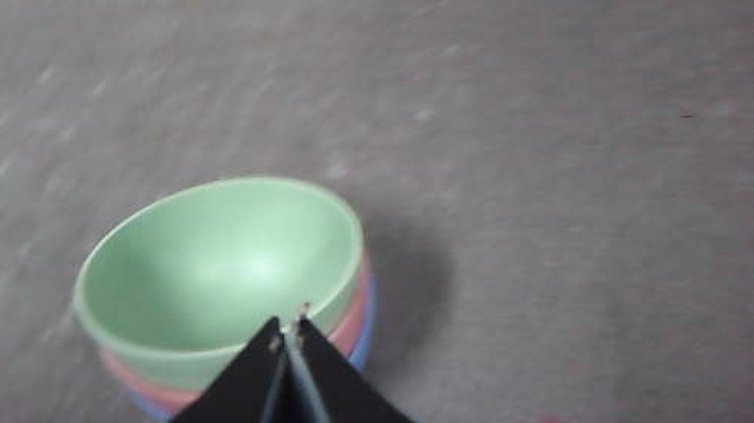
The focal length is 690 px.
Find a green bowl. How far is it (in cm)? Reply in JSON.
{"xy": [179, 286], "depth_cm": 43.6}
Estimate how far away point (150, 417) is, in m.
0.430
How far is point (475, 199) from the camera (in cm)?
48.4
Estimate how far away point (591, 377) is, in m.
0.382
